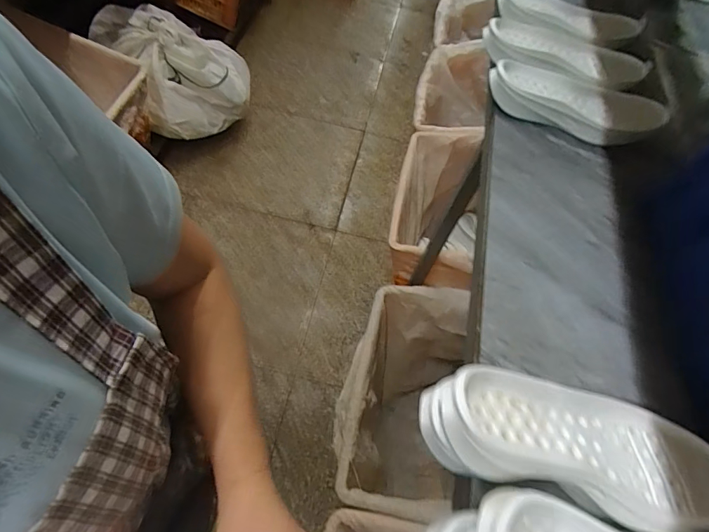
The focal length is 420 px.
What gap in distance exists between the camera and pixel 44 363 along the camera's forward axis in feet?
0.619

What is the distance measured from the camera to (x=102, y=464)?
0.213 m

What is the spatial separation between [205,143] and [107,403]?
188.8cm

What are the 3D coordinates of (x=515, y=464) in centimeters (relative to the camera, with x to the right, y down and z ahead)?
(12.8, 15.8, 33.2)

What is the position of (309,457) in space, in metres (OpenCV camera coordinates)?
(-0.135, 0.582, 1.272)

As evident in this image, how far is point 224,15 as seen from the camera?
244.9cm

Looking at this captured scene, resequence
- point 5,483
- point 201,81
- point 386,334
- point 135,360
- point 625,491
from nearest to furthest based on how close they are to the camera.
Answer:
point 5,483
point 135,360
point 625,491
point 386,334
point 201,81

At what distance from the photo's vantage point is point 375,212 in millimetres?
1818

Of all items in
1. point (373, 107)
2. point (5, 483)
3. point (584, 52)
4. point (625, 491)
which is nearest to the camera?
point (5, 483)

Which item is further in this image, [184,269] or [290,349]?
[290,349]

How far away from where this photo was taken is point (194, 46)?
5.756ft

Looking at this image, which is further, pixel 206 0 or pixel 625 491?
pixel 206 0

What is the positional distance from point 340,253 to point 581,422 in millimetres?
1341

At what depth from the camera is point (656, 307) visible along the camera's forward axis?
1.671 ft

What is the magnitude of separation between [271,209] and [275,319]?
516mm

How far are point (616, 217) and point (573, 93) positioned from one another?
23.2cm

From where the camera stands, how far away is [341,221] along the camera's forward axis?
1777 millimetres

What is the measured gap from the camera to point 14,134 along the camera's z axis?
0.170 meters

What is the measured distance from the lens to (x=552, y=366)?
472 mm

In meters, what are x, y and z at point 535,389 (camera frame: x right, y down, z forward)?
(0.164, 0.112, 0.379)

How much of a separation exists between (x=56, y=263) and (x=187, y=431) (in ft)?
1.073

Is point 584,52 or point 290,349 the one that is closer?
point 584,52

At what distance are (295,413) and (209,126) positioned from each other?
1231mm
